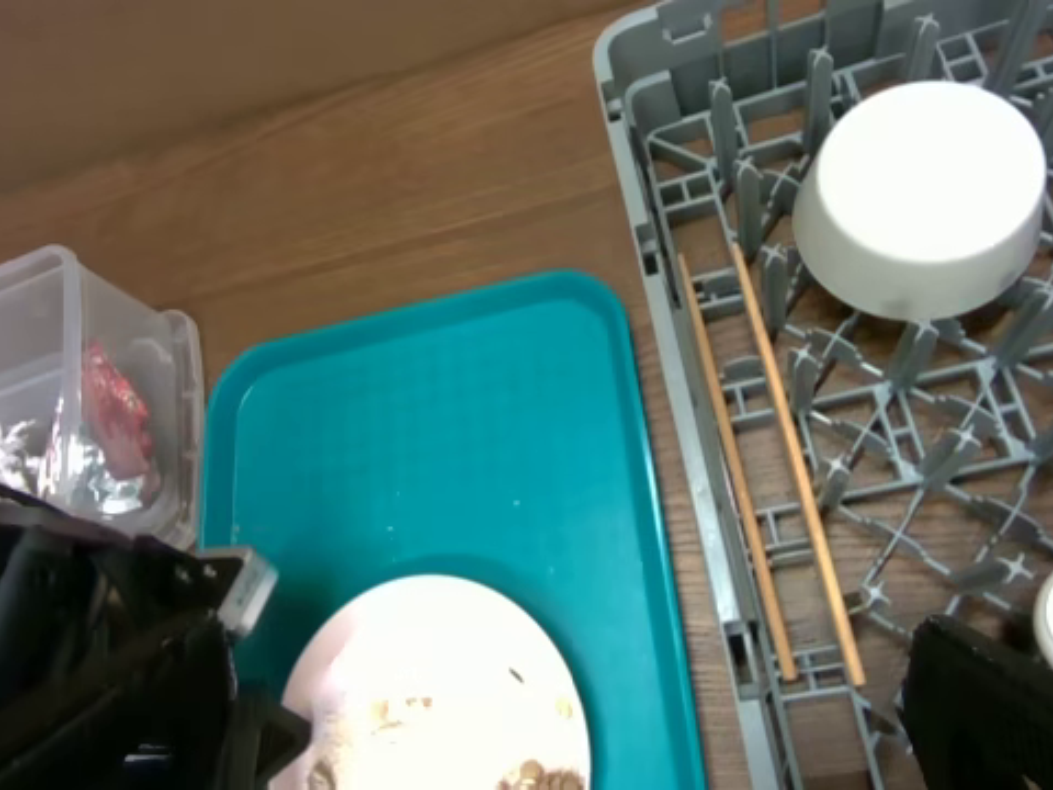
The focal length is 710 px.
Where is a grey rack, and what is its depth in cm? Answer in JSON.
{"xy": [1043, 426], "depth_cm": 35.6}
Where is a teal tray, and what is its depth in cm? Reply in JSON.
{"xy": [428, 448], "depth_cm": 45.7}
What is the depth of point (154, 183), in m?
0.621
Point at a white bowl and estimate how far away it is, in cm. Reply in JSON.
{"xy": [915, 211], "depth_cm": 32.5}
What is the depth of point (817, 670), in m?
0.346
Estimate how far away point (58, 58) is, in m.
0.551
